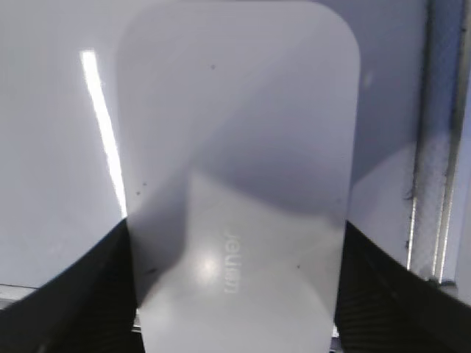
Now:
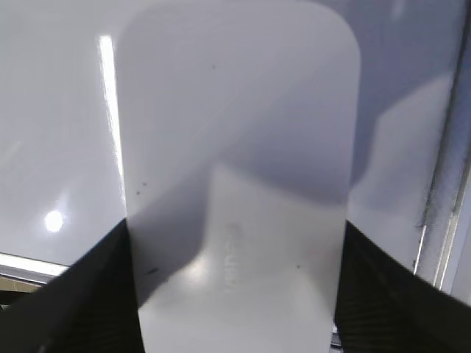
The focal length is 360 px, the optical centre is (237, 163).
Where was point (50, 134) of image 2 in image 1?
out of view
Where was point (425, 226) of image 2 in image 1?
[414, 198]
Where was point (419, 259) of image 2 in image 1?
[413, 240]
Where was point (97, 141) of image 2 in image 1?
[23, 137]
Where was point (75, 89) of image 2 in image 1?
out of view
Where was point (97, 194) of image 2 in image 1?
[33, 201]
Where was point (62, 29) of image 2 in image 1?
out of view
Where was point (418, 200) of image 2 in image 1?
[403, 167]
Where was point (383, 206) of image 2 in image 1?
[363, 179]
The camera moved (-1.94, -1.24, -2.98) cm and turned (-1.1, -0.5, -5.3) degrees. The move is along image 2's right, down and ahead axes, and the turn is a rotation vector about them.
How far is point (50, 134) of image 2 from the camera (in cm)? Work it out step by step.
In image 1: out of view, so can't triangulate
Depth by eye ~ 20.7 cm
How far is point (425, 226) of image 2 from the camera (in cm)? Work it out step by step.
In image 1: (414, 198)
Lens distortion: small
With the camera's turn undone = (414, 198) rotated by (1.1, 0.5, 5.3) degrees = (414, 208)
Disparity in y = 208 - 226 = -18 px
Pixels from centre = 208 - 163 = 45 px
Depth = (focal length * move down - pixels from centre * move ahead) / disparity = (360 * (-1.24) - 45 * (-2.98)) / (-18) = (-446.4 - (-134.1)) / (-18) = -312.3 / (-18) = 17.4 cm
